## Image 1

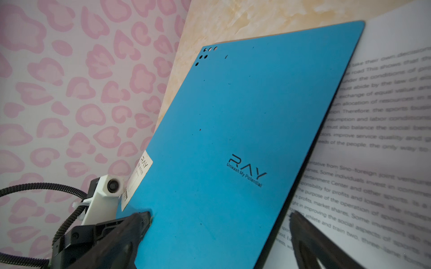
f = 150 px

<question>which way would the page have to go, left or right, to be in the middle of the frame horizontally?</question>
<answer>Left</answer>
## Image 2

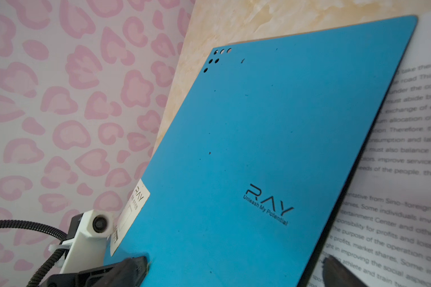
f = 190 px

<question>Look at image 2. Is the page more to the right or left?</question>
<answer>Right</answer>
